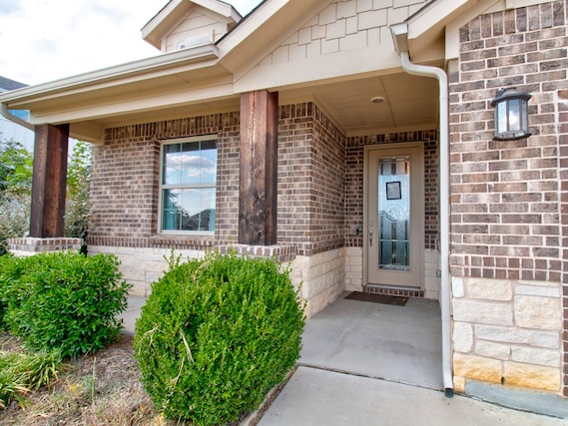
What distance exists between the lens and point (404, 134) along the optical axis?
4.79 meters

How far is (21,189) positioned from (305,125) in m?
6.85

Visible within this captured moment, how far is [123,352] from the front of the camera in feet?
9.17

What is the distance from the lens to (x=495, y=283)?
208 centimetres

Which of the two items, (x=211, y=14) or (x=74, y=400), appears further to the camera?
(x=211, y=14)

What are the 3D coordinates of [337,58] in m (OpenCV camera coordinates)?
(0.54, -1.52, 2.93)

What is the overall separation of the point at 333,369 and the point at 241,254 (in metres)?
1.37

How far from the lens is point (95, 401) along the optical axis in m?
2.05

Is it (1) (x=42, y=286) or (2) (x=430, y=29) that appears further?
(1) (x=42, y=286)

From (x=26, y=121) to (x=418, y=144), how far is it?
6077 mm

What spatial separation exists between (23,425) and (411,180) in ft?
16.7

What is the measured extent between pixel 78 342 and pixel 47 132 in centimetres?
349

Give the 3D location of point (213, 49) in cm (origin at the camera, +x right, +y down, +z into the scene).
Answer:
(-72, -167, 308)

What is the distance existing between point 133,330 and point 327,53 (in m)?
3.61

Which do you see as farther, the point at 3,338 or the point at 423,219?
the point at 423,219

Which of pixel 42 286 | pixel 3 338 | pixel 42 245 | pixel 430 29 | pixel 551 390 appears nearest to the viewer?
pixel 551 390

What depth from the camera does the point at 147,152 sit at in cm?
508

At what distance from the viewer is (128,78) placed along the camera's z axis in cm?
359

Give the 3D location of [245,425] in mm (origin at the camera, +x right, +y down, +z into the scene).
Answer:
(-226, 1252, 1773)

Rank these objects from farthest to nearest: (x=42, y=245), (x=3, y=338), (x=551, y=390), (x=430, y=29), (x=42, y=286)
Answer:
(x=42, y=245) → (x=3, y=338) → (x=42, y=286) → (x=430, y=29) → (x=551, y=390)

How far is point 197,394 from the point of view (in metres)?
1.62

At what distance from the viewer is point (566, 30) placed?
6.55 feet

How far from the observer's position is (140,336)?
1.80 m
